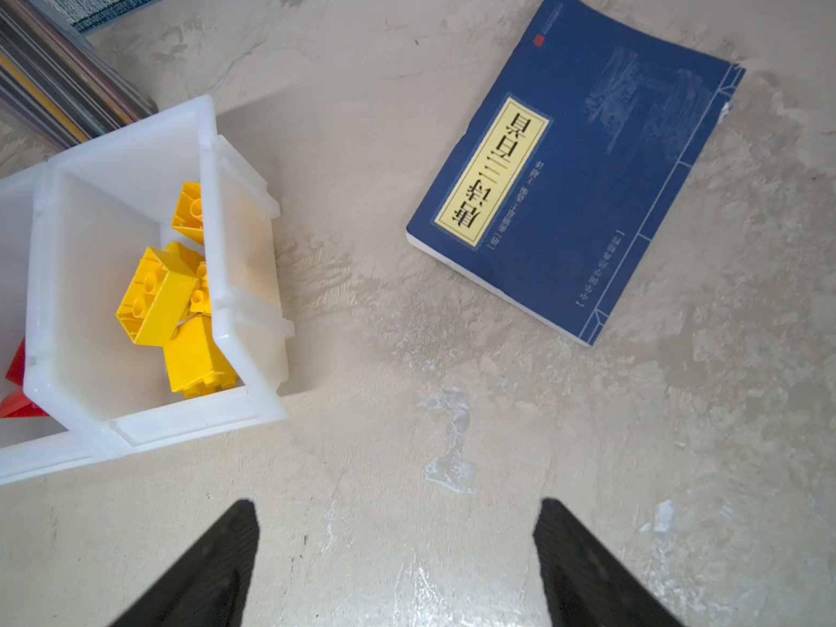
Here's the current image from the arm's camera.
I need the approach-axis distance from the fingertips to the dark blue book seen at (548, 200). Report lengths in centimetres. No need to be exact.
I'd say 17 centimetres.

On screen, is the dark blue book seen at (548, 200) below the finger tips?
Nope.

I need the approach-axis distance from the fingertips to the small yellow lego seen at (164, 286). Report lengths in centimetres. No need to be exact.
I'd say 14 centimetres.

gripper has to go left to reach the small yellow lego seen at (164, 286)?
Yep

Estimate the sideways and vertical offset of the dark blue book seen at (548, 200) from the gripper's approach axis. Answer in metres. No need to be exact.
The gripper should go 0.10 metres to the right and 0.05 metres up.

